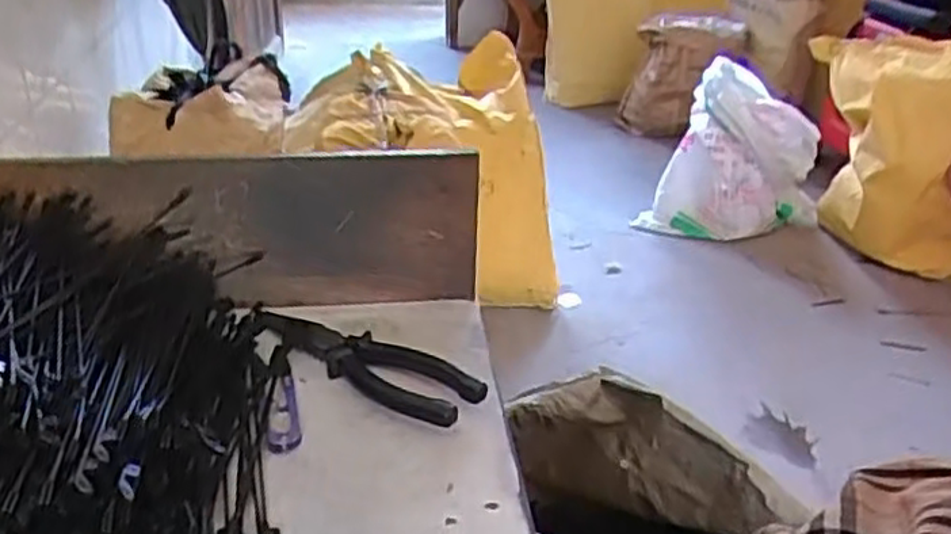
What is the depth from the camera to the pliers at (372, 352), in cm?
54.9
